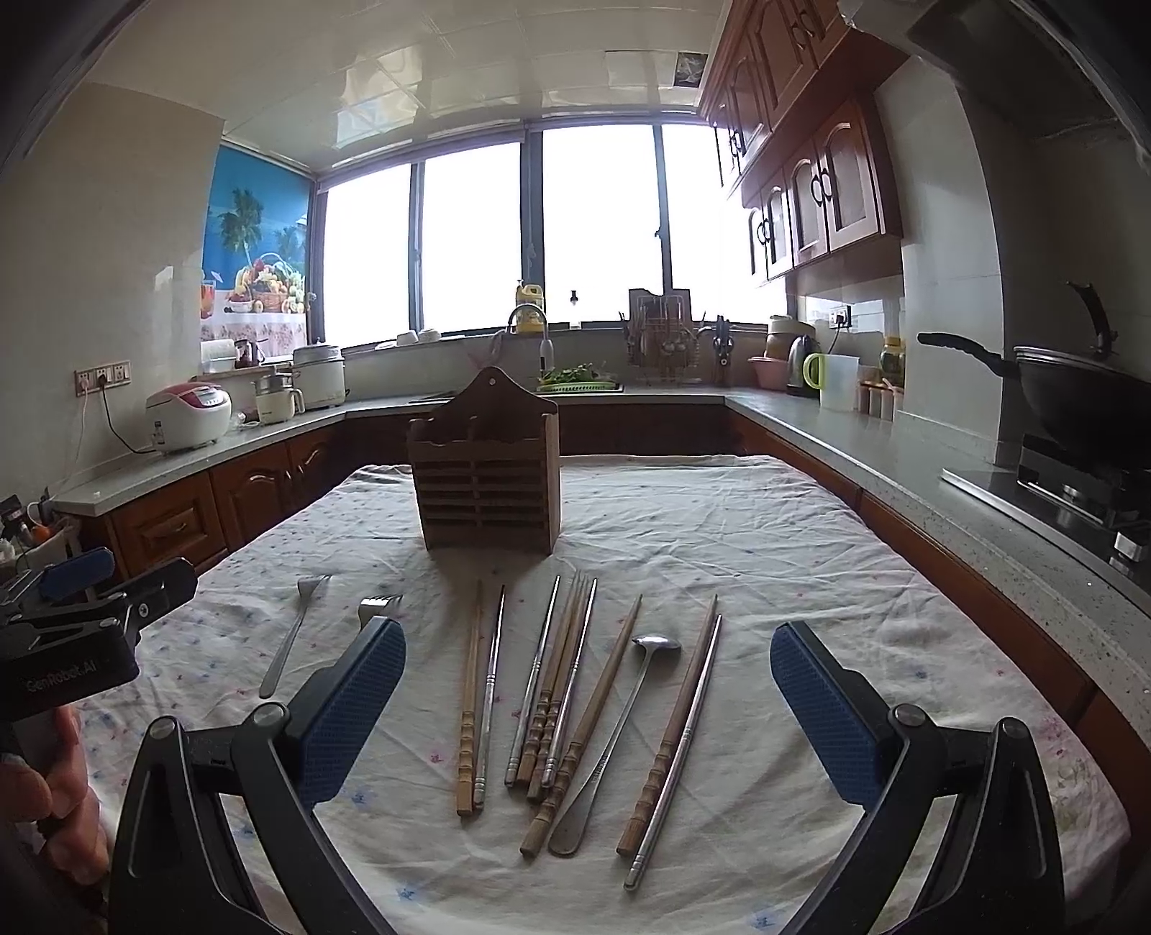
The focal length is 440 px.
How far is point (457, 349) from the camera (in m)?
2.024
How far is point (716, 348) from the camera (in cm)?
174.0
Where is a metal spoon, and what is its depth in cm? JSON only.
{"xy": [569, 829], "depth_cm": 16.0}
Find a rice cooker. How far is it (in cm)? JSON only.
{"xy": [317, 365], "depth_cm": 172.6}
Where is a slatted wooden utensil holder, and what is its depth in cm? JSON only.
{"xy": [485, 459], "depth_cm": 42.9}
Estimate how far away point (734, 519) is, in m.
0.516
